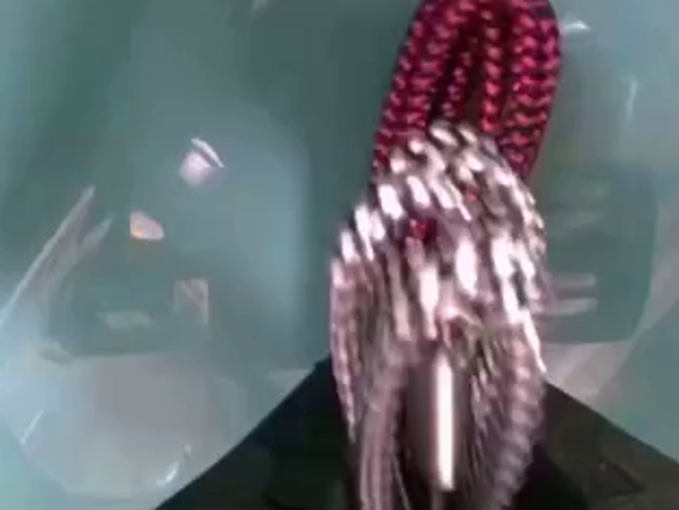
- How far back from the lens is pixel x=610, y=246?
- Estimated at 11.1 centimeters.
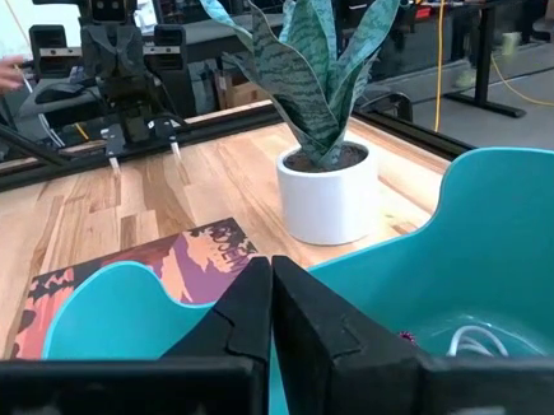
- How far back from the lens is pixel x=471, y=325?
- Estimated at 28.9 centimeters.
